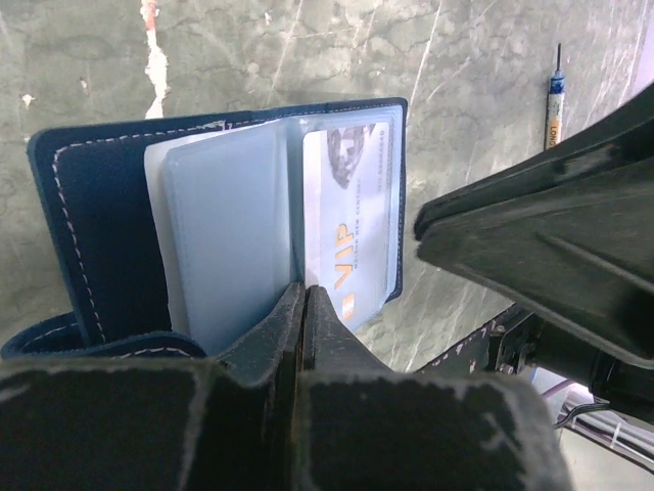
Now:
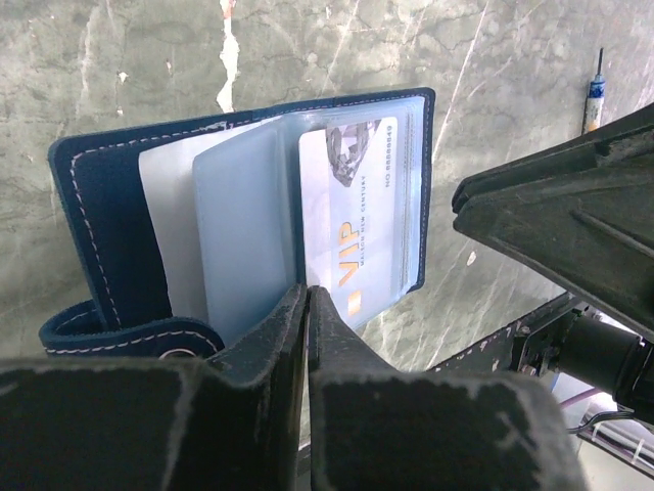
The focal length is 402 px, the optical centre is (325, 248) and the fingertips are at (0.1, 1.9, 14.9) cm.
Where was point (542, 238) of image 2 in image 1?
[508, 262]
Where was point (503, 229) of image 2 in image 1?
[468, 255]
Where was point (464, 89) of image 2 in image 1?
[422, 92]
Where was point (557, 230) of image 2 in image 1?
[523, 253]
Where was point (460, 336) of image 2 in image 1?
[434, 342]
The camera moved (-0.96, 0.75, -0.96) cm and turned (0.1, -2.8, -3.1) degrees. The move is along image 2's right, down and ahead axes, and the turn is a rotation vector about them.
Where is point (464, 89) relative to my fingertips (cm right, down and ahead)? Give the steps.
In image 1: (422, 92)
Lens distortion: small
Without the rotation = (422, 92) rotated by (-0.1, 2.8, 3.1) degrees = (451, 97)
Parallax in x = 451 − 464 = -13 px
Pixels from centre = 451 − 325 = 126 px
Depth = (focal length × move right − pixels from centre × move ahead) / parallax = (402 × (-0.96) − 126 × (-0.96)) / (-13) = (-385.92 − (-120.96)) / (-13) = -264.96 / (-13) = 20.4 cm
Right of the camera = (x − centre x) × depth / focal length = (464 − 325) × 20.4 / 402 = 7.1 cm
Down from the camera = (y − centre y) × depth / focal length = (89 − 248) × 20.4 / 402 = -8.1 cm
From the fingertips = (right, down, depth) − fingertips = (7.1, -8.1, 20.4) − (0.1, 1.9, 14.9) = (7.0, -10.0, 5.5) cm
Between the fingers? no
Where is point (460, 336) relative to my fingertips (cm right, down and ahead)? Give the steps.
In image 1: (434, 342)
Lens distortion: small
Without the rotation = (434, 342) rotated by (-0.1, 2.8, 3.1) degrees = (450, 350)
Parallax in y = 350 − 336 = 14 px
Pixels from centre = 350 − 248 = 102 px
Depth = (focal length × move down − pixels from centre × move ahead) / parallax = (402 × 0.75 − 102 × (-0.96)) / 14 = (301.5 − (-97.92)) / 14 = 399.42 / 14 = 28.5 cm
Right of the camera = (x − centre x) × depth / focal length = (460 − 325) × 28.5 / 402 = 9.6 cm
Down from the camera = (y − centre y) × depth / focal length = (336 − 248) × 28.5 / 402 = 6.2 cm
From the fingertips = (right, down, depth) − fingertips = (9.6, 6.2, 28.5) − (0.1, 1.9, 14.9) = (9.5, 4.3, 13.6) cm
Between the fingers? no
